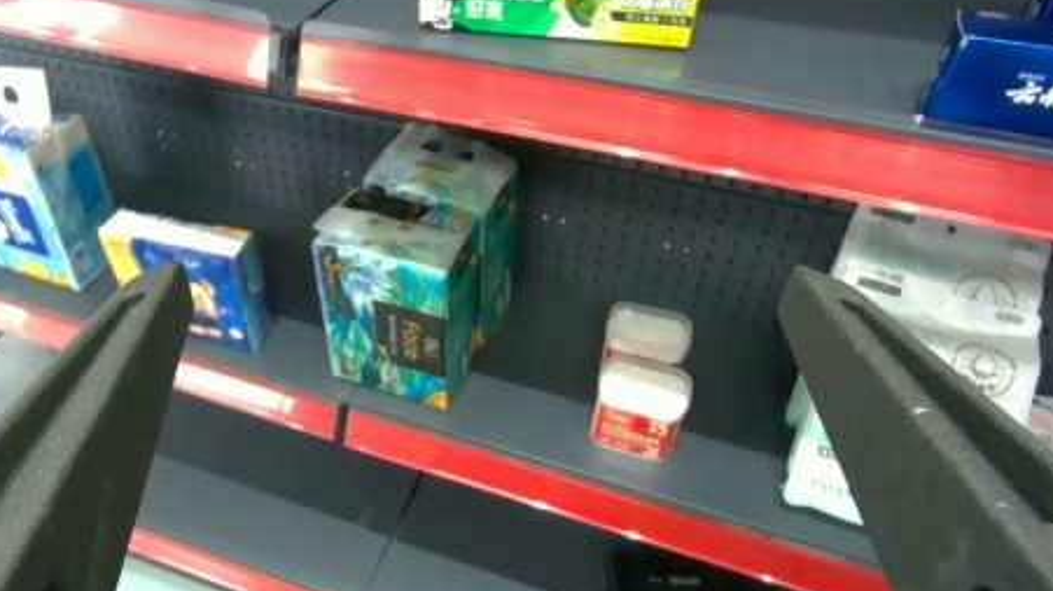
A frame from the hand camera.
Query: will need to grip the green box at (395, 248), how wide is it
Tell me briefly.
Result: The green box at (395, 248) has a width of 14.7 cm.
